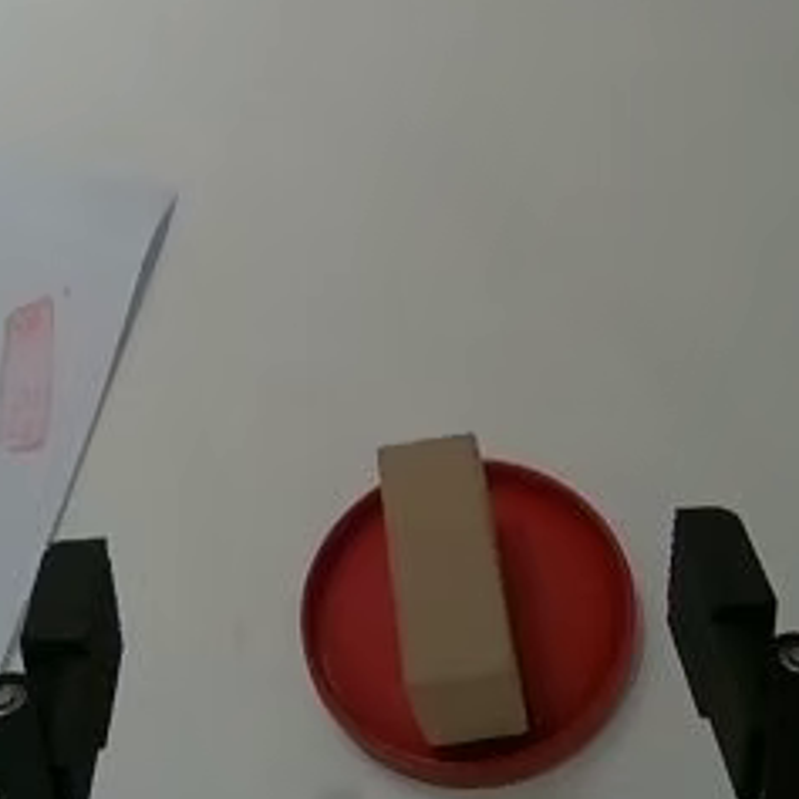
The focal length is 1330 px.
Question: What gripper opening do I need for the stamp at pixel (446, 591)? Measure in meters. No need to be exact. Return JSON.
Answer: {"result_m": 0.02}

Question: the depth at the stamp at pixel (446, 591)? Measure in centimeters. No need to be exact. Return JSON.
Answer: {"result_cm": 23}

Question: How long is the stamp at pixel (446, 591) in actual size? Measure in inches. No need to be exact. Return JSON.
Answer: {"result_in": 2}

